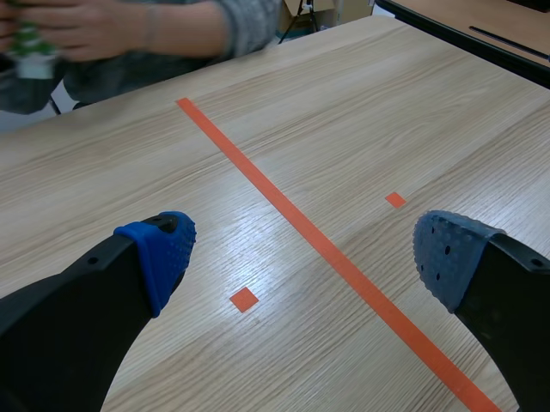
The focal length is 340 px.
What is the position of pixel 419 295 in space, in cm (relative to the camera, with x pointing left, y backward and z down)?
(-13.6, -32.3, 8.0)

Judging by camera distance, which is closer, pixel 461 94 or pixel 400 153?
pixel 400 153

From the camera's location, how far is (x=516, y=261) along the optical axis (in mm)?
79

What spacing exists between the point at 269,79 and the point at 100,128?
10.36 inches

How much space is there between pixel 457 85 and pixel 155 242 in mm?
599

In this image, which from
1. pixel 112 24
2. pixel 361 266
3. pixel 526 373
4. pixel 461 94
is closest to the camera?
pixel 526 373

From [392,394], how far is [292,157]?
283 millimetres

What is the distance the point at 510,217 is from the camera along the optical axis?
0.384m

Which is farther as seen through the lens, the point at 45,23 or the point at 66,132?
the point at 66,132

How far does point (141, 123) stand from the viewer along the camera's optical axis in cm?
47.0

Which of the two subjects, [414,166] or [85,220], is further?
[414,166]

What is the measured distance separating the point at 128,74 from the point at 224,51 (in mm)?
163

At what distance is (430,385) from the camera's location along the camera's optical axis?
27.5 cm

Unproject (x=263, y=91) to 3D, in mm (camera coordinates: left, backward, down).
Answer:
(23, -523, -189)

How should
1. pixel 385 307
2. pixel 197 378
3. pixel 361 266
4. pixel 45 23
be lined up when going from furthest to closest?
pixel 45 23
pixel 361 266
pixel 385 307
pixel 197 378

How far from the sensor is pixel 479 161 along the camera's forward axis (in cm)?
43.8

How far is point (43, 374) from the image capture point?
0.211 ft

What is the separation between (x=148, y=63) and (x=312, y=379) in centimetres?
52.4

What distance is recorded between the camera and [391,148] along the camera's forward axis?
1.476ft

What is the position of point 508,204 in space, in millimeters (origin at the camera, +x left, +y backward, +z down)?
(-272, -395, -10)

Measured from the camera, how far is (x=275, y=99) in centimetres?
51.1

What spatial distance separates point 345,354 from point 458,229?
226 millimetres

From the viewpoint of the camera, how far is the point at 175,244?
4.11 inches
